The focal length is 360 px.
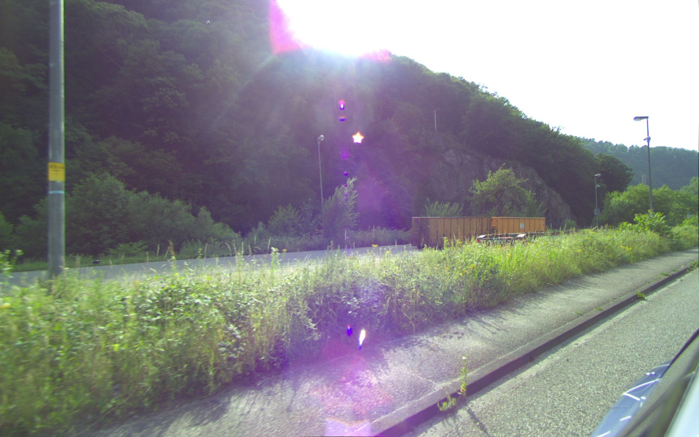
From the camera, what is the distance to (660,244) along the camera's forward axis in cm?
1440

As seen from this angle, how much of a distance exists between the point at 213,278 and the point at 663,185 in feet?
224

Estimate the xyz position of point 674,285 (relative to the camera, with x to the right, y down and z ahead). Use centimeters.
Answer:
(709, 147, 777)

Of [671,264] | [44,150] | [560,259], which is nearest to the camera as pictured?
[560,259]

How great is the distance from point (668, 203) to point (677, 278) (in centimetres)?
6530

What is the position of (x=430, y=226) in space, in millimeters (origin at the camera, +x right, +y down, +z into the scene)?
(6101, 816, 25590)

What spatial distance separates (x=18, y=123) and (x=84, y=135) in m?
9.11

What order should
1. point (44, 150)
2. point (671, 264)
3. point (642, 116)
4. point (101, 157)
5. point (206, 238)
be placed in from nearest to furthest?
point (671, 264), point (642, 116), point (206, 238), point (101, 157), point (44, 150)

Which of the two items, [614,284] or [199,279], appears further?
[199,279]

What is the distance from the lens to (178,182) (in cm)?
7405

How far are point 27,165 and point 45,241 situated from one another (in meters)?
38.4

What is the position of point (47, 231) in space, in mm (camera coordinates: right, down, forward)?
(-21271, 1208, 25829)

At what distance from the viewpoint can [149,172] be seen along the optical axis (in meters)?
62.9

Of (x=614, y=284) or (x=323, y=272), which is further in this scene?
(x=323, y=272)

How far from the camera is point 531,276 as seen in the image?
7.48 metres

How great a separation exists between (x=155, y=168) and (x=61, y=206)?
37.5 meters

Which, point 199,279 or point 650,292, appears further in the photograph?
point 199,279

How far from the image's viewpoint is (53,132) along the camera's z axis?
6068cm

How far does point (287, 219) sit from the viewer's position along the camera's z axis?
35.1 metres

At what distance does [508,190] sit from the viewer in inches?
1553

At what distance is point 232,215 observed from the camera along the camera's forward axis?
7480 cm

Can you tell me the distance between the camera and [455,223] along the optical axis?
85.7ft

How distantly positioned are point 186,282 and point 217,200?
71.9 meters
